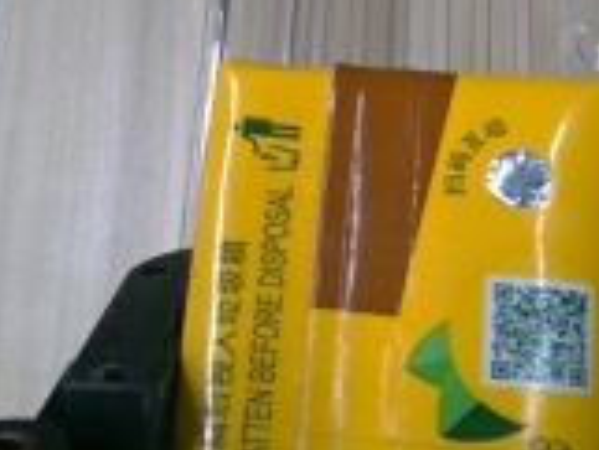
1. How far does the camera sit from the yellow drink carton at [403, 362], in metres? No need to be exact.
0.08 m
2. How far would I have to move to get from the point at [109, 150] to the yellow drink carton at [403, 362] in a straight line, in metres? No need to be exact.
0.14 m
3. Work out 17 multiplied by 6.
102
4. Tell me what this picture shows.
A close-up of a yellow carton with a brown stripe, green shapes and a QR code, lying on a pale wood-grain surface beside a black gripper part.
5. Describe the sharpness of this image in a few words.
Slightly blurry and low resolution.
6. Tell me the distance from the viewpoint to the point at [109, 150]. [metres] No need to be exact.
0.20 m
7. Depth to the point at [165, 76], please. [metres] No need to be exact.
0.21 m
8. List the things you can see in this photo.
A yellow carton with printed text and a QR code, a black gripper part, and a pale wood-grain surface.
